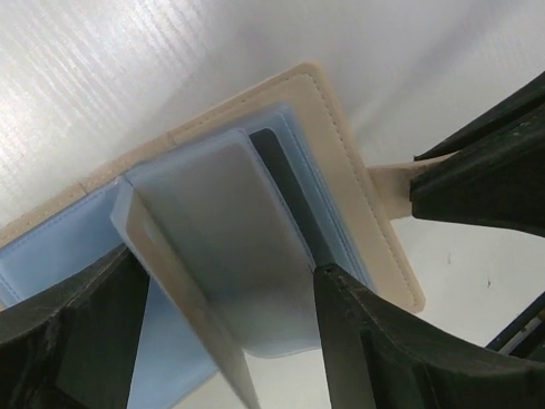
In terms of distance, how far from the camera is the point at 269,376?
0.684 ft

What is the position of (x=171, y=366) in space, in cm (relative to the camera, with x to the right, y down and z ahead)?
(-4.2, 6.7, 17.6)

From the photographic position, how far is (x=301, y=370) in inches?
8.49

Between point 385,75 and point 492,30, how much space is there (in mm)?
66

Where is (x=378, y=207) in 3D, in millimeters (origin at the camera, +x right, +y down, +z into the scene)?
(35, 1, 147)

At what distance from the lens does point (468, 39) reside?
0.714ft

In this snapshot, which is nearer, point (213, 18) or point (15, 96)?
point (15, 96)

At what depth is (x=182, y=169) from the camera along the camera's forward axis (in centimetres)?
14.3

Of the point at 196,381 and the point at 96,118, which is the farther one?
the point at 196,381

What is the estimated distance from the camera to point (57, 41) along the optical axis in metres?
0.151

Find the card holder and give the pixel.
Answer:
(60, 263)

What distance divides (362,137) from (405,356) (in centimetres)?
14.7

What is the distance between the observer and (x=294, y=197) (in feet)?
0.485

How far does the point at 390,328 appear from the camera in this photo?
8.7 centimetres

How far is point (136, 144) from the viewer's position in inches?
6.58

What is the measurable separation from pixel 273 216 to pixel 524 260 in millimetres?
192

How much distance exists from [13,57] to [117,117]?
3.9cm

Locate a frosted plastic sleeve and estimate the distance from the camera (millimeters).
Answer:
(215, 235), 152 millimeters

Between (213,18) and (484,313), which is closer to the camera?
(213,18)
